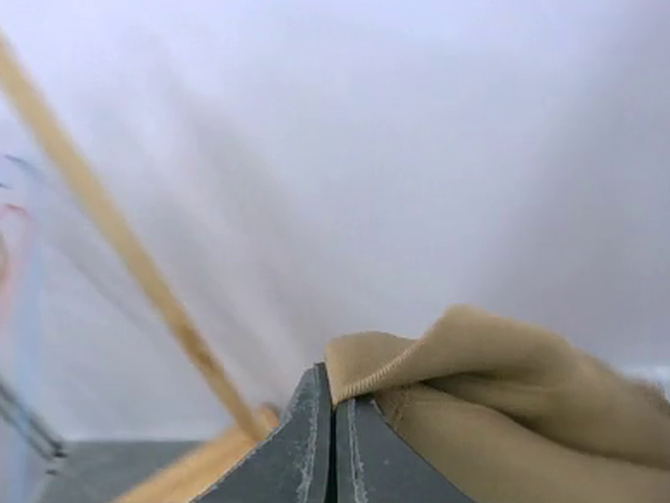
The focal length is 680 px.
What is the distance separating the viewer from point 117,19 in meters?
0.560

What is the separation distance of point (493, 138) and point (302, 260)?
0.748 feet

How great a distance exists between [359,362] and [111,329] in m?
0.750

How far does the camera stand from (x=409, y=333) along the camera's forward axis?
0.695 m

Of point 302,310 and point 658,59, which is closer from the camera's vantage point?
point 658,59

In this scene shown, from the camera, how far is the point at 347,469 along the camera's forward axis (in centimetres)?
9.0

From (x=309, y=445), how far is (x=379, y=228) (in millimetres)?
526

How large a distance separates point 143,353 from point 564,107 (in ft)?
1.909

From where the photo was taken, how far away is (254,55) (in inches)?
21.58

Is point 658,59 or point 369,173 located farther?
point 369,173

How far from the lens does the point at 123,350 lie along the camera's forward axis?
2.784 feet

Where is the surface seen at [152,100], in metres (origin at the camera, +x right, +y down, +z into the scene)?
(-0.160, -0.131, 0.600)

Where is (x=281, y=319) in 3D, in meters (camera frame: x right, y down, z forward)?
(-0.058, 0.074, 0.731)

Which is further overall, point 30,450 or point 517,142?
point 30,450

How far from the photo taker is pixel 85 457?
0.950 m

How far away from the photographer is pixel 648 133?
0.502 meters

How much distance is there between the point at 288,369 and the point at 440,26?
435 mm

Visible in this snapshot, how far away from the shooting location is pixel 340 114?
1.834 feet

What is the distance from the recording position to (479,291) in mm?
636

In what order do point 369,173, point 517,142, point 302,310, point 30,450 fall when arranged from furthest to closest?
point 30,450 → point 302,310 → point 369,173 → point 517,142

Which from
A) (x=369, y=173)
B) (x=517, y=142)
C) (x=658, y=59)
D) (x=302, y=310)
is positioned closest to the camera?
(x=658, y=59)

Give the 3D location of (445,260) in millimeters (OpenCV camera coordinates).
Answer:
(102, 9, 623)

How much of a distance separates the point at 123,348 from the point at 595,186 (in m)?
0.592
